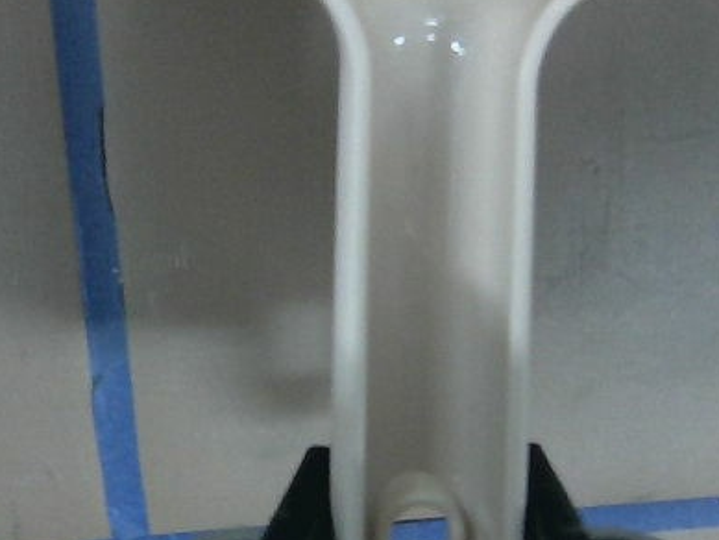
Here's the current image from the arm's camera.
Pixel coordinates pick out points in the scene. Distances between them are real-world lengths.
[INFO] the point at (93, 145) ↔ the point at (640, 470) distance: 17 centimetres
[INFO] Euclidean distance the point at (474, 217) to the point at (322, 293): 7 centimetres
[INFO] lens-to-point at (474, 217) distance: 16 centimetres
[INFO] depth diff the point at (640, 470) - the point at (483, 476): 10 centimetres
[INFO] the point at (322, 293) depth: 22 centimetres
[INFO] measured distance the point at (649, 391) to the point at (117, 219): 15 centimetres
